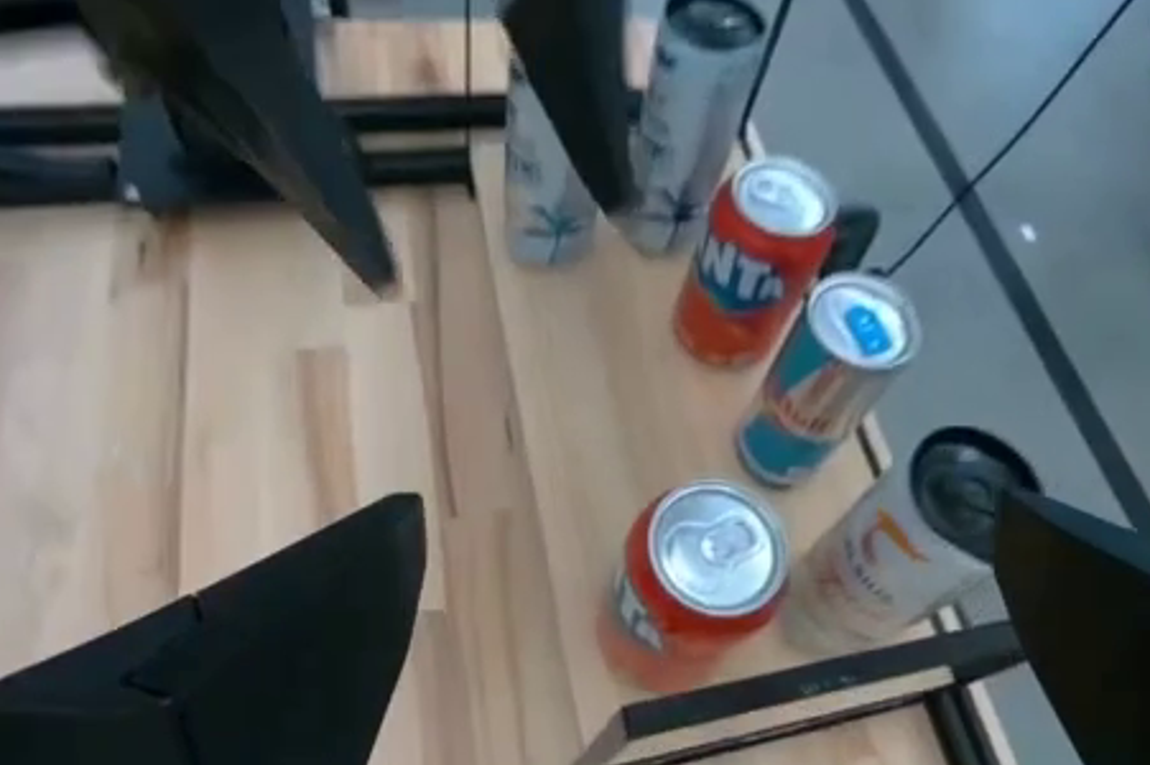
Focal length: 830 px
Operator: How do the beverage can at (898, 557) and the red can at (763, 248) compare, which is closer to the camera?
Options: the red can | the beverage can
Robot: the beverage can
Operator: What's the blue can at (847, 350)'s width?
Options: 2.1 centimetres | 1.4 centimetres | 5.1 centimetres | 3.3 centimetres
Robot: 5.1 centimetres
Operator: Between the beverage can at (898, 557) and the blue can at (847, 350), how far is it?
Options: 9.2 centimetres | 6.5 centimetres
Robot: 9.2 centimetres
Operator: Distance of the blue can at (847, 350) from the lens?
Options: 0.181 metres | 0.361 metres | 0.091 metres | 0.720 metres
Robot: 0.361 metres
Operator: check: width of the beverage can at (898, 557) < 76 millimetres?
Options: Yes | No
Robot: Yes
